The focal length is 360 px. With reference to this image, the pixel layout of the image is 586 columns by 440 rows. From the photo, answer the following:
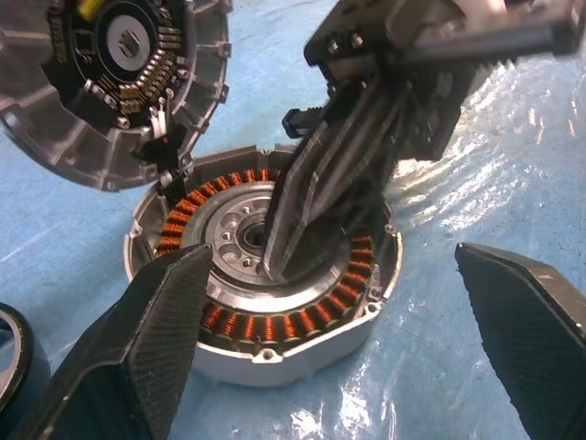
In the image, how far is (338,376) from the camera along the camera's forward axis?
118 mm

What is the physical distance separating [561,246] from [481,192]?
4.0 cm

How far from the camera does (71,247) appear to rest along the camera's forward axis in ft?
0.477

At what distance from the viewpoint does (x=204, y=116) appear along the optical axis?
0.130 meters

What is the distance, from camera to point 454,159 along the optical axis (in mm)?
189

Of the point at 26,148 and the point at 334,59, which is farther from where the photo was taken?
the point at 334,59

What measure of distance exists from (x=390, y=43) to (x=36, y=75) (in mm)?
92

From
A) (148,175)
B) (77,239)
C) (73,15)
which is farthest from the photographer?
(77,239)

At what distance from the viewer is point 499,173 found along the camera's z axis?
0.601 feet

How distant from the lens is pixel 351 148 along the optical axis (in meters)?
0.110

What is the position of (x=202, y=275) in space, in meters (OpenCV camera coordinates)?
(-0.024, 0.014, 0.097)

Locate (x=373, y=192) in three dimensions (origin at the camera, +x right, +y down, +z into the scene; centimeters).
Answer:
(2.5, -0.9, 11.7)

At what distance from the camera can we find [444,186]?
0.579 feet

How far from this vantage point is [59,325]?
12.5 centimetres

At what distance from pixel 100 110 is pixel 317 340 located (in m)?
0.086

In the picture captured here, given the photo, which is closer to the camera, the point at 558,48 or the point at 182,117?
the point at 558,48

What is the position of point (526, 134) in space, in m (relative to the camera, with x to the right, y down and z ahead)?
(0.132, -0.050, 0.205)

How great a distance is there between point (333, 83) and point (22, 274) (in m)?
0.136

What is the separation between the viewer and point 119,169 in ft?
0.346

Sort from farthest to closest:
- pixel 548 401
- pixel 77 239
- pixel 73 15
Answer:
pixel 77 239 > pixel 73 15 > pixel 548 401

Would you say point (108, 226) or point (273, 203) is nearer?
point (273, 203)

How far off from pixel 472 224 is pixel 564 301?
4.07 inches

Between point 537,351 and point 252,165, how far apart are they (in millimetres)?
105
